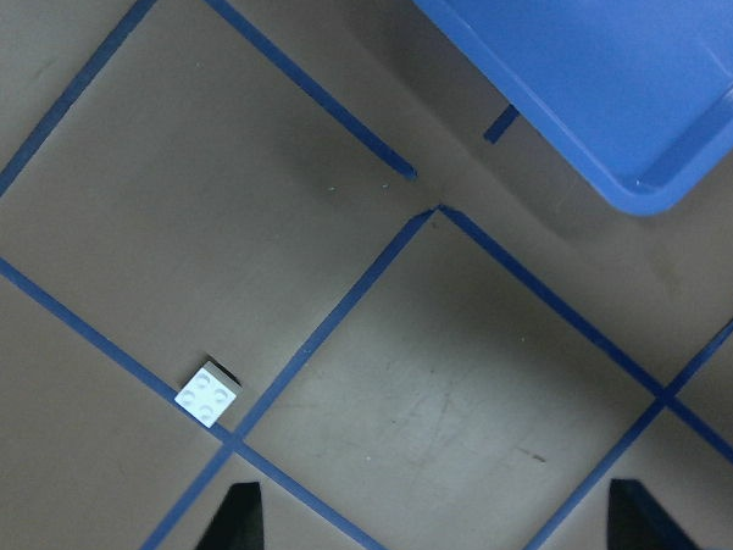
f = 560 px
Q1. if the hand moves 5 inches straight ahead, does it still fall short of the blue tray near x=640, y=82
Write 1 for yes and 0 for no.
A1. 1

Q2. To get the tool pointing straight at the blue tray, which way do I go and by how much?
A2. right by 6.6 inches, up by 7.0 inches

